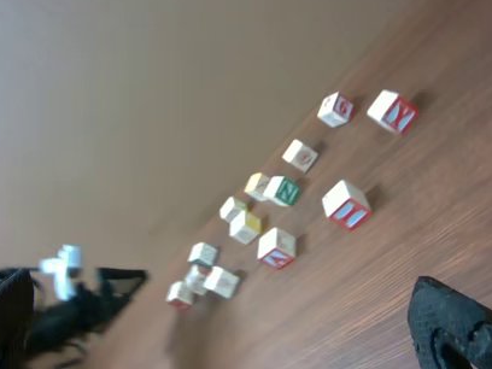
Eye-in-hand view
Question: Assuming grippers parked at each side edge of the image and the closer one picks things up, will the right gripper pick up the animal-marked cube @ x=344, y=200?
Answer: yes

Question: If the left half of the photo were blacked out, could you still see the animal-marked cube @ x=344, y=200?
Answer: yes

